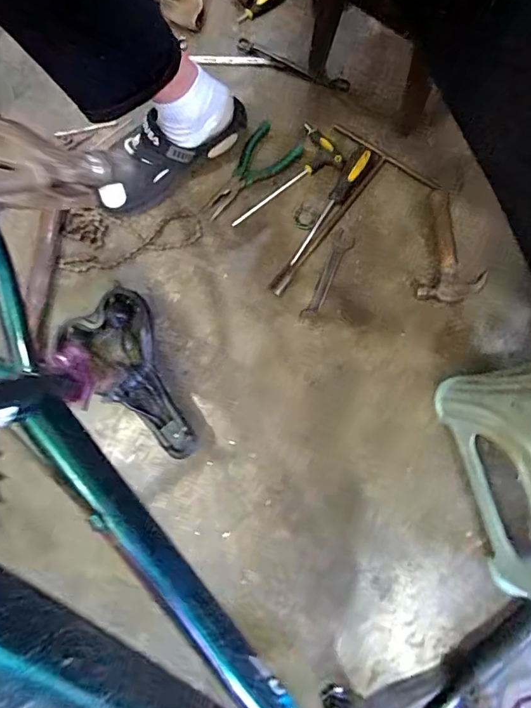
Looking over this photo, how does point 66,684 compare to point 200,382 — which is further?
point 200,382

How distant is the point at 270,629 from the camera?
648 mm

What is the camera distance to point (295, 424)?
66.7cm

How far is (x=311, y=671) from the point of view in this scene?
636 millimetres

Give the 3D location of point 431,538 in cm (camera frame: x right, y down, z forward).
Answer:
(22.4, 24.1, 65.1)

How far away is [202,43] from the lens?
0.759 metres

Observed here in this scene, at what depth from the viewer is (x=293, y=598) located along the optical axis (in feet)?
2.140

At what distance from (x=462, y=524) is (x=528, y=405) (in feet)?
0.779

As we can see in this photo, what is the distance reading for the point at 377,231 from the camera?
27.26 inches

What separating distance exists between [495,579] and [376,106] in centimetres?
71.4

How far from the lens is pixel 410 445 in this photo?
2.150 feet

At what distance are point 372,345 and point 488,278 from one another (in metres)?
0.205

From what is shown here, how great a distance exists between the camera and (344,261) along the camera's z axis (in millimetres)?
688

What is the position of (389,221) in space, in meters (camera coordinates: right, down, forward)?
(0.196, -0.213, 0.691)

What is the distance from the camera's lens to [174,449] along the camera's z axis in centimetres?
62.2

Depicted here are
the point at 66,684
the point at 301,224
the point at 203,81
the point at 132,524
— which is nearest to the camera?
the point at 66,684

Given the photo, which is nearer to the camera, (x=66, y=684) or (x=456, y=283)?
(x=66, y=684)

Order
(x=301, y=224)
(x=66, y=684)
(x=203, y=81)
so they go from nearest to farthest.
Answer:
1. (x=66, y=684)
2. (x=203, y=81)
3. (x=301, y=224)

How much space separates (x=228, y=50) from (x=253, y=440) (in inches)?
26.70

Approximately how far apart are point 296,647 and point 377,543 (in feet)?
0.527

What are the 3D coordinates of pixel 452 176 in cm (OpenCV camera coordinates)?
(30.7, -29.4, 70.5)

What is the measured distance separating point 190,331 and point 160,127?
0.989 feet

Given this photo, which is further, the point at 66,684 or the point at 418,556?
the point at 418,556
